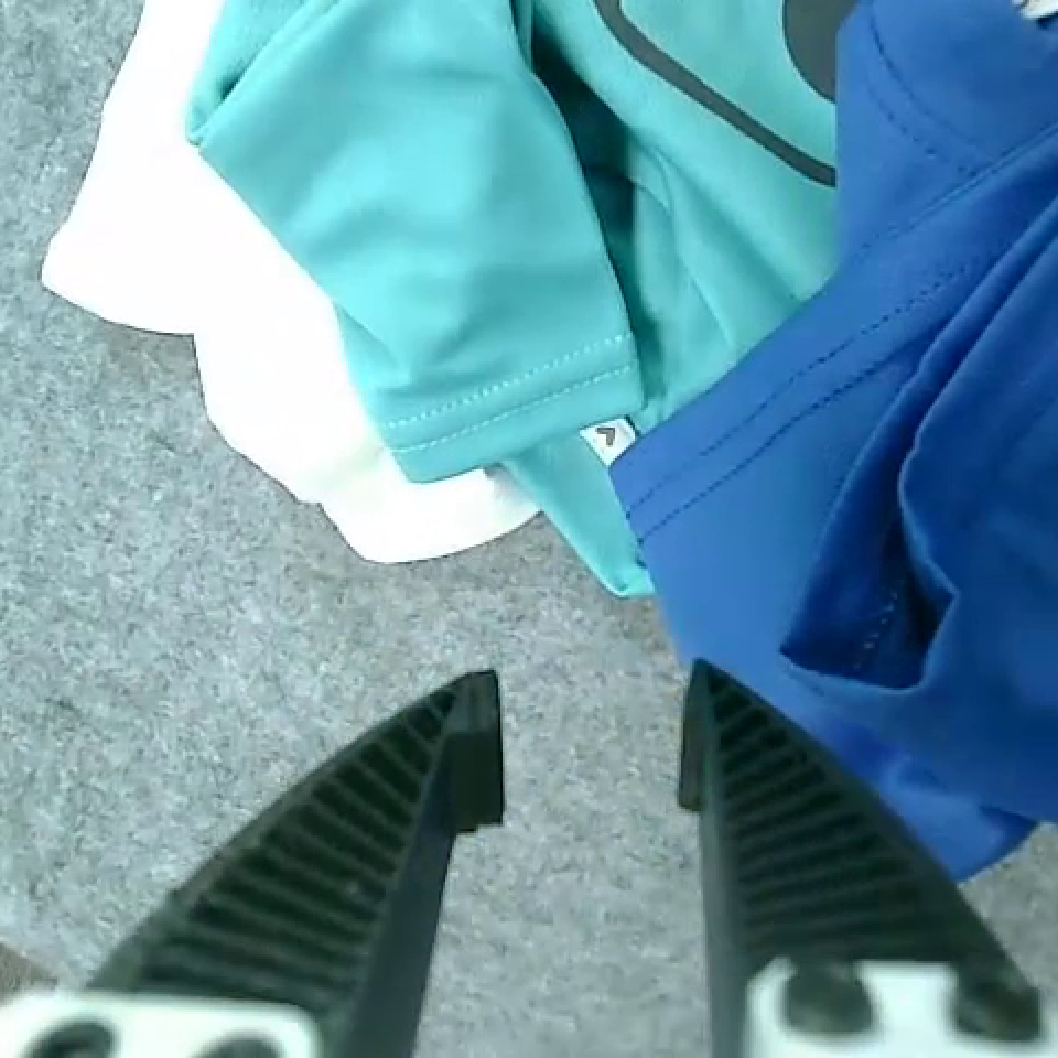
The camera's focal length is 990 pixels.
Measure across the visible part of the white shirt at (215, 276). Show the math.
Real span ≈ 13.9 cm
Opposite edges: (105, 102), (396, 562)
Apparent span = √((396 − 105)² + (562 − 102)²) = 544 px
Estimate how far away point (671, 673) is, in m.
0.242
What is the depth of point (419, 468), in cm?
22.1
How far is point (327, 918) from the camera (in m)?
0.088
